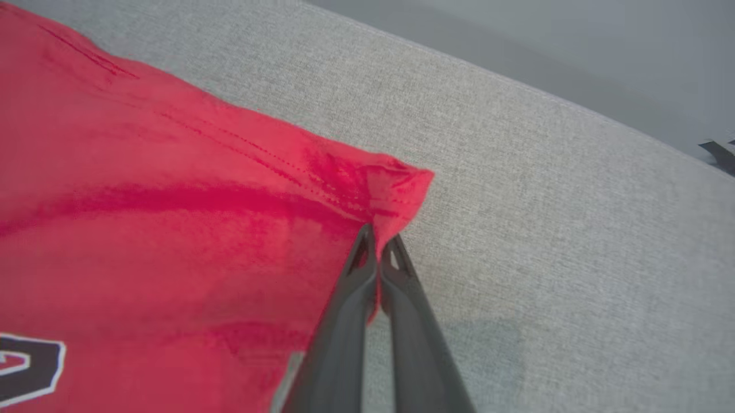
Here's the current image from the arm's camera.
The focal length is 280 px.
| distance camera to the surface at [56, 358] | 5.0 inches |
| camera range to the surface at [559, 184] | 7.0 inches |
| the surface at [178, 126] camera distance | 6.3 inches |
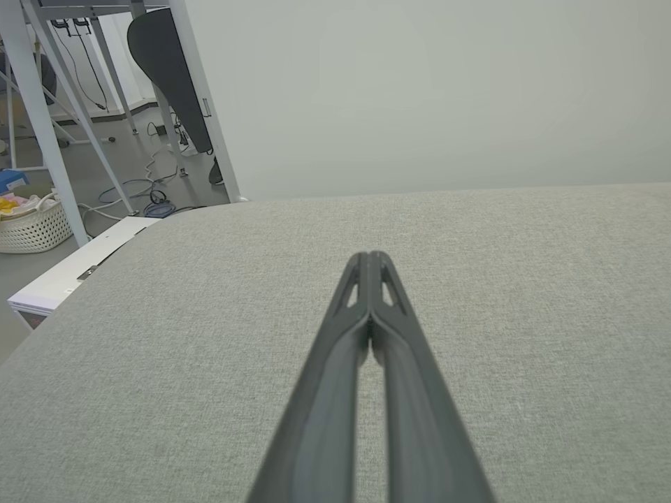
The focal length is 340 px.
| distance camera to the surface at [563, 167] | 25.5 inches |
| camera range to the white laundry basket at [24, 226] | 45.0 inches |
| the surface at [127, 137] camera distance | 93.0 inches |
